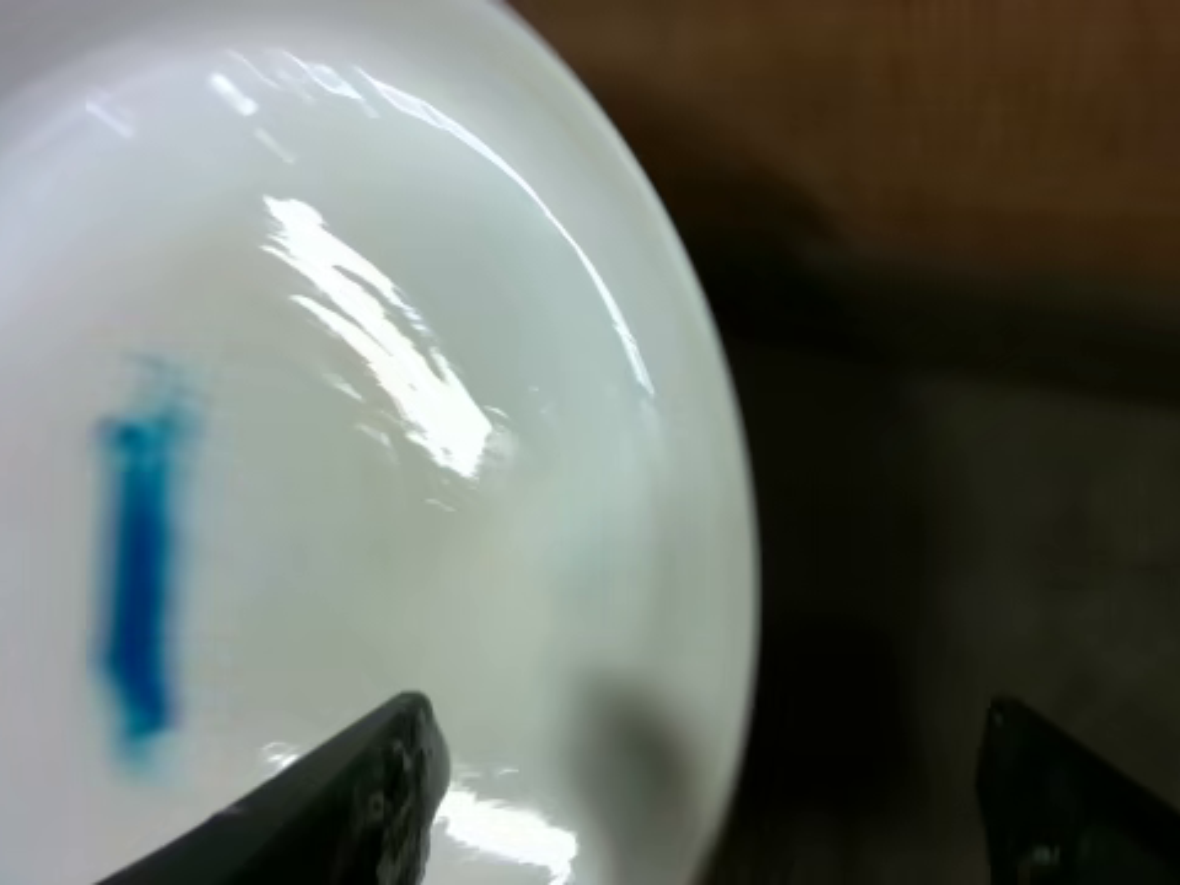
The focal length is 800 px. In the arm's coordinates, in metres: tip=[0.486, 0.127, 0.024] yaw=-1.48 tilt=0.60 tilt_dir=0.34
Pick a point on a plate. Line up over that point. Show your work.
Plate: pixel (340, 470)
Going straight down, the gripper lands at: (741, 690)
Gap right in the picture ~ -0.070 m
Gap up in the picture ~ 0.035 m
Picture right, in the arm's axes = (cos(yaw), sin(yaw)) = (cos(-1.48), sin(-1.48)) = (0.091, -0.996)
Picture up, in the arm's axes = (-sin(yaw), cos(yaw)) = (0.996, 0.091)
Move = gap right * picture right + gap up * picture up = -0.070 * (0.091, -0.996) + 0.035 * (0.996, 0.091) = (0.028, 0.073) m
Target = tip + move = (0.486, 0.127) + (0.028, 0.073) = (0.514, 0.200) m
Length of the move = sqrt(0.028**2 + 0.073**2) = 0.078 m
Lined up already (within 0.02 m)? 0.078 >= 0.02, so no
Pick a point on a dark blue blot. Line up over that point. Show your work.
Dark blue blot: pixel (143, 433)
Going straight down, the gripper lands at: (741, 690)
Gap right in the picture ~ -0.111 m
Gap up in the picture ~ 0.042 m
Picture right, in the arm's axes = (cos(yaw), sin(yaw)) = (cos(-1.48), sin(-1.48)) = (0.091, -0.996)
Picture up, in the arm's axes = (-sin(yaw), cos(yaw)) = (0.996, 0.091)
Move = gap right * picture right + gap up * picture up = -0.111 * (0.091, -0.996) + 0.042 * (0.996, 0.091) = (0.032, 0.114) m
Target = tip + move = (0.486, 0.127) + (0.032, 0.114) = (0.518, 0.241) m
Length of the move = sqrt(0.032**2 + 0.114**2) = 0.118 m
Lined up already (within 0.02 m)? 0.118 >= 0.02, so no
